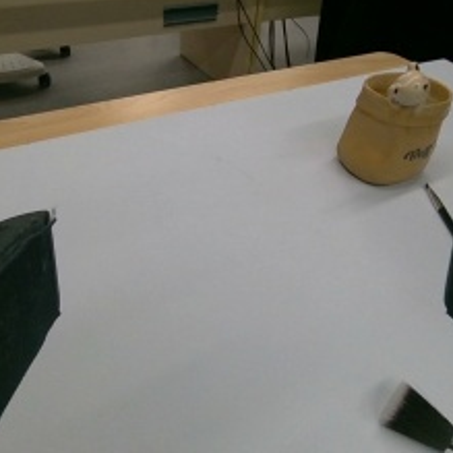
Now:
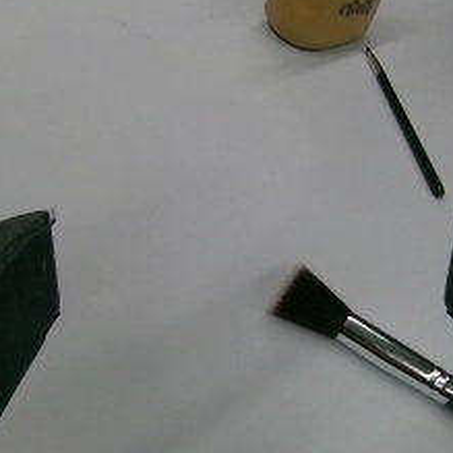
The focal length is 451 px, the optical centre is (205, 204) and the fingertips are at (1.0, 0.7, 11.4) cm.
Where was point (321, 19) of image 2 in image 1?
[389, 162]
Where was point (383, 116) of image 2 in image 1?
[443, 240]
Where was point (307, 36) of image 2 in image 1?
[375, 174]
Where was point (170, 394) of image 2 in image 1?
out of view
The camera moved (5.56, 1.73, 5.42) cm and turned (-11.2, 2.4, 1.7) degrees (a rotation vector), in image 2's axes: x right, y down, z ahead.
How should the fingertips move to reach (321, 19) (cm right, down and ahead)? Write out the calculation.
Same point in image 1: (389, 162)
Lens distortion: small
With the camera's turn undone = (389, 162) rotated by (11.2, -2.4, -1.7) degrees = (371, 66)
Disparity in x = 371 - 321 = 50 px
Pixels from centre = 371 - 205 = 166 px
Depth = (focal length · move right - pixels from centre · move ahead) / disparity = (451 · 5.56 - 166 · 5.42) / 50 = (2507.56 - 899.72) / 50 = 1607.84 / 50 = 32.2 cm
Right of the camera = (x - centre x) · depth / focal length = (321 - 205) · 32.2 / 451 = 8.3 cm
Down from the camera = (y - centre y) · depth / focal length = (19 - 204) · 32.2 / 451 = -13.2 cm
Offset = (right, down, depth) - fingertips = (8.3, -13.2, 32.2) - (1.0, 0.7, 11.4) = (7.3, -13.9, 20.8) cm
Would closing now pinch that exact spot? no
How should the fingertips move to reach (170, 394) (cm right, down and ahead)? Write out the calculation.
Same point in image 1: out of view, so can't triangulate
Depth ≈ 17.1 cm
Right of the camera = (x - centre x) · depth / focal length = (170 - 205) · 17.1 / 451 = -1.3 cm
Down from the camera = (y - centre y) · depth / focal length = (394 - 204) · 17.1 / 451 = 7.2 cm
Offset = (right, down, depth) - fingertips = (-1.3, 7.2, 17.1) - (1.0, 0.7, 11.4) = (-2.3, 6.5, 5.7) cm
Would closing now pinch that exact spot? no
